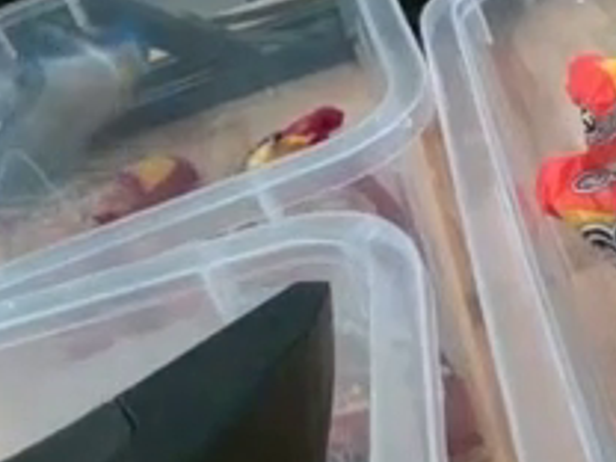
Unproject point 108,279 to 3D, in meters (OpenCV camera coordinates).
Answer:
(-0.048, 0.012, 0.248)

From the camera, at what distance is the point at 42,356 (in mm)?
255

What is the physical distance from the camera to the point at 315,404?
95 mm

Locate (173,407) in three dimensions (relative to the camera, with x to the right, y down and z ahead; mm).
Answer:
(-10, 13, 75)

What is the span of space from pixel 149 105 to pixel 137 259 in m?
0.273

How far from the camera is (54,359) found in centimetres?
25.5

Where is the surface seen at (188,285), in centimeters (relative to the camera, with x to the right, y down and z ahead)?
(-2.8, 1.3, 23.6)

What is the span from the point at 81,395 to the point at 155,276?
0.132ft

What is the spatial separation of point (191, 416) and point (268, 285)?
0.516 feet

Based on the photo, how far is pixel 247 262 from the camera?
23.0 centimetres

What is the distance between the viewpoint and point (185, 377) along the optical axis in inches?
3.19

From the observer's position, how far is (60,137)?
0.493 meters

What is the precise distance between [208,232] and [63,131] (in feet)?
0.841

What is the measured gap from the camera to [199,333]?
0.239 meters

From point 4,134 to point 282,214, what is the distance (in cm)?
24.4

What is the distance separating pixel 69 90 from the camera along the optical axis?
0.491 metres

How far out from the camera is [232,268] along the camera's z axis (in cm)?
23.2

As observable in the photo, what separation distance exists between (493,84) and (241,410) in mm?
215
